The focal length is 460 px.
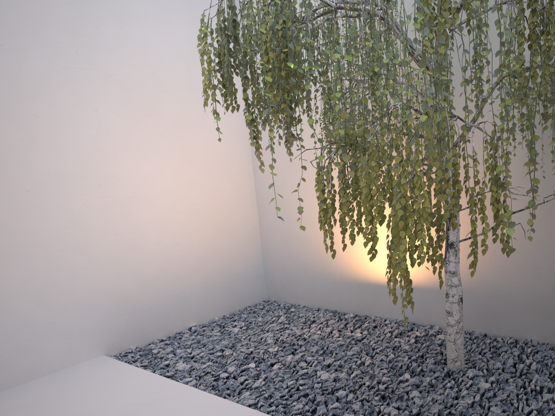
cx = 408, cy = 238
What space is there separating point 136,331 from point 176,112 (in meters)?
1.74

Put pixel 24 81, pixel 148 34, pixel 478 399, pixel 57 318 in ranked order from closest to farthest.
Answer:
pixel 478 399 → pixel 24 81 → pixel 57 318 → pixel 148 34

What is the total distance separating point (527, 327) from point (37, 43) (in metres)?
3.68

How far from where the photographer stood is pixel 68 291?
10.1 ft

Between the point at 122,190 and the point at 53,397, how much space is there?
1.45 m

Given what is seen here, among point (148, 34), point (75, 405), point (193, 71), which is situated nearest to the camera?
point (75, 405)

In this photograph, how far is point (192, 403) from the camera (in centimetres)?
249

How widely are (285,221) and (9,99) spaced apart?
2.04 m

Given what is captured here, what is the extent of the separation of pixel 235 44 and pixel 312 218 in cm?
224

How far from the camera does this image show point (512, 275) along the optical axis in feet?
9.99

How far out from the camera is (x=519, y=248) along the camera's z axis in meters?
2.99

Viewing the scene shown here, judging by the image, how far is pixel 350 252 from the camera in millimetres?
3797

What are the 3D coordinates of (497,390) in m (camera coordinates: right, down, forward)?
(0.51, 0.82, 2.46)

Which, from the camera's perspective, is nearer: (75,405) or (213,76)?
(213,76)

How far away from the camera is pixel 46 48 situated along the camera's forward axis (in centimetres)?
293

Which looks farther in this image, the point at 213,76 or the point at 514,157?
the point at 514,157

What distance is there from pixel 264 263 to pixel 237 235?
41 centimetres

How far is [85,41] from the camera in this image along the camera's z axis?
10.2ft

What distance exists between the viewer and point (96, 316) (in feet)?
10.6

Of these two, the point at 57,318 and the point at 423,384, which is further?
the point at 57,318

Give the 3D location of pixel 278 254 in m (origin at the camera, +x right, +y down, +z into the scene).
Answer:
(-1.19, 0.15, 4.30)

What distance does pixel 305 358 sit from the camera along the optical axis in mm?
3040

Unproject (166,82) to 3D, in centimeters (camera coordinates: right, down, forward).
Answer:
(-190, -123, 358)
